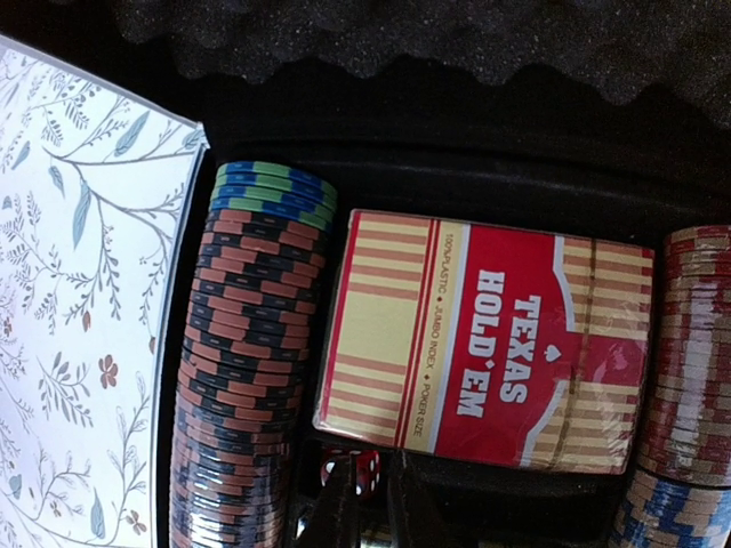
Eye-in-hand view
How far is the black-lined case seen at (457, 127) from me, looking through this camera (cm)? Leave out the unit.
=> 9.3
Where along the depth axis is the card pack seen at (480, 343), counting from the camera (cm)? Leave out the unit.
=> 9.8
How far does the red die seen at (368, 470) lie from the point of view of this shot (cm)? Leave out the unit.
=> 10.8
How much distance lies between the card pack seen at (480, 343) and the red die seen at (368, 470), point to point (cm)? Leave out the unit.
=> 5.2
distance camera the spot at pixel (343, 320)
In cm, please. Leave out the unit.
=> 10.8
Depth estimate for the spot at pixel (651, 303), please. In cm, please. Leave out the unit.
=> 8.8
depth from camera for the spot at pixel (279, 191)
In cm, please. Leave out the unit.
=> 10.1
